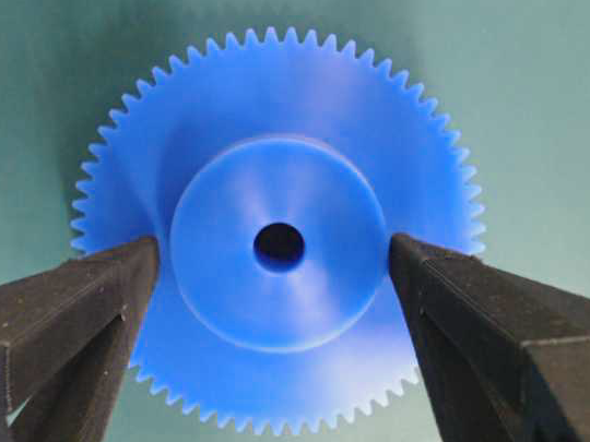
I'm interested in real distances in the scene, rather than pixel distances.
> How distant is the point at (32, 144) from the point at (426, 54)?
Roughly 100 mm.
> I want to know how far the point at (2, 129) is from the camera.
Roughly 170 mm.
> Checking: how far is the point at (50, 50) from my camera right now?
Roughly 170 mm.
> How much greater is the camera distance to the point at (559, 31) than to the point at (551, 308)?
Roughly 63 mm.
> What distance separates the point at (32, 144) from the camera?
Roughly 171 mm.
